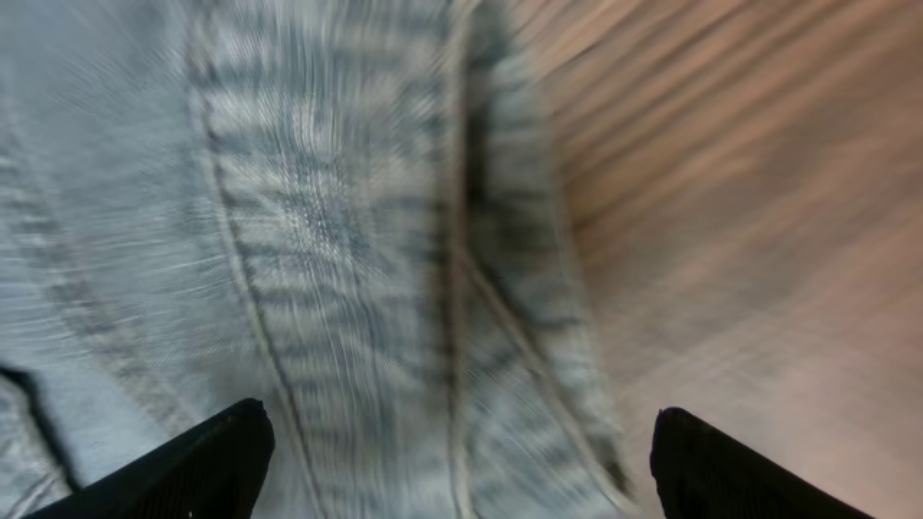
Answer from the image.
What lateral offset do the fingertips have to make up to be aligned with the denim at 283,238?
left 5.4 centimetres
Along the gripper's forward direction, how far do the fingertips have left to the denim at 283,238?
6.0 centimetres
